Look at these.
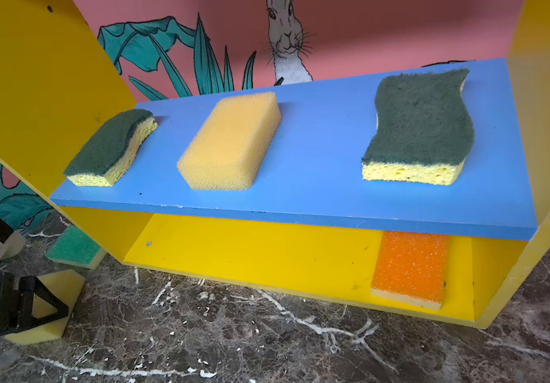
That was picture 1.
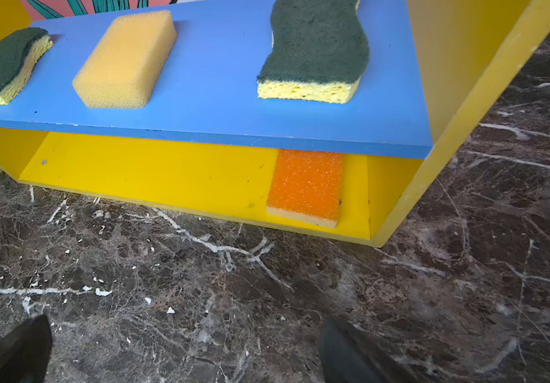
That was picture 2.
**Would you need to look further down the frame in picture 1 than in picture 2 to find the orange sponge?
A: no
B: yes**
B: yes

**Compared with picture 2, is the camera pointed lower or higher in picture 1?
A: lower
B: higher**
B: higher

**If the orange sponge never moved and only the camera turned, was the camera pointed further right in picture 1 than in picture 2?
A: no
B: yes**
A: no

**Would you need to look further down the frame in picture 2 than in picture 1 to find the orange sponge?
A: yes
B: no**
B: no

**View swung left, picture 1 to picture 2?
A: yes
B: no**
B: no

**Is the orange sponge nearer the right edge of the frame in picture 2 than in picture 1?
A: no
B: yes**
A: no

